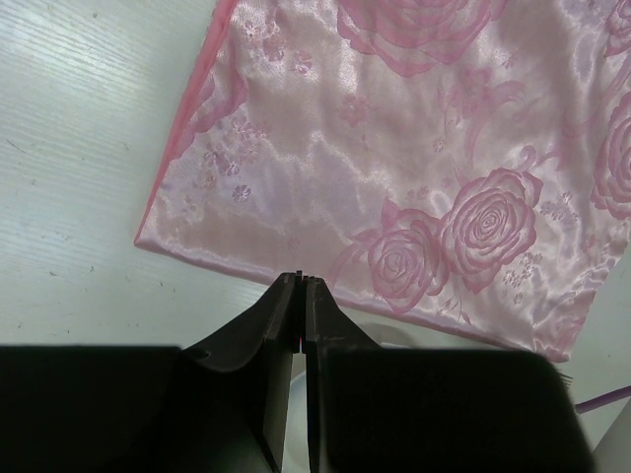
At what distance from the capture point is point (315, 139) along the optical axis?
0.311 meters

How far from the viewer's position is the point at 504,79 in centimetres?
34.9

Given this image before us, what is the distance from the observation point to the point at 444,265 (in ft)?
1.311

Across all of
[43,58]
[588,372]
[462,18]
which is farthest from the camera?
[588,372]

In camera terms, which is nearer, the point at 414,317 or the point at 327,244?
the point at 327,244

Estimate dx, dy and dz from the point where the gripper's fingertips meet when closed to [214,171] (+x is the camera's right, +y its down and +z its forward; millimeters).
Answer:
(-70, -68, 142)

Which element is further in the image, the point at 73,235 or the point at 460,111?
the point at 460,111

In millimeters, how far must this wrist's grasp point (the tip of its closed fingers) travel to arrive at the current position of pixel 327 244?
199

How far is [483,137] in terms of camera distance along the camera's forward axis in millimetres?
361

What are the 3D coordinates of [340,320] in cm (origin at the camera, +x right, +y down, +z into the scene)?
(0.6, 2.0, 9.9)

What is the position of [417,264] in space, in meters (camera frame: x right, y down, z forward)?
(0.101, 0.024, 0.385)

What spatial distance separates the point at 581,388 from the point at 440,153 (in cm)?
50.2

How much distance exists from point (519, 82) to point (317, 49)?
0.198 metres

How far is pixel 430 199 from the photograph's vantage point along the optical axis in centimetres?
36.8

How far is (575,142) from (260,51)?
342 millimetres

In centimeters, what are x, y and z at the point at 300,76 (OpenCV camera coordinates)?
(-1.2, -12.3, 28.9)

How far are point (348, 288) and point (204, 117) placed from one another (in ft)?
0.648

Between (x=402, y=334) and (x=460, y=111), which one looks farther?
(x=402, y=334)

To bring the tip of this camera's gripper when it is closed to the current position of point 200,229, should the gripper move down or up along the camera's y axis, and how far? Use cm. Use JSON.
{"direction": "up", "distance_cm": 2.5}

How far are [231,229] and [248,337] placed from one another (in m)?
0.233

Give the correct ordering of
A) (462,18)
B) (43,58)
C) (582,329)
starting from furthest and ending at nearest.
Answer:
(582,329) > (462,18) > (43,58)

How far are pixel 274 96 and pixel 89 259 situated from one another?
0.605 ft

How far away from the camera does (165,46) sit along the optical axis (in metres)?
0.255

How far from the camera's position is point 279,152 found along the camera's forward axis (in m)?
0.304

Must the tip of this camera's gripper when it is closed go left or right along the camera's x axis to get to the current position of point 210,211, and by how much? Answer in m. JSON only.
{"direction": "left", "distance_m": 0.075}

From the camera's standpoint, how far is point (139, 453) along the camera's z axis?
1.40 inches

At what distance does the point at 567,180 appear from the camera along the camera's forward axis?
0.421 meters
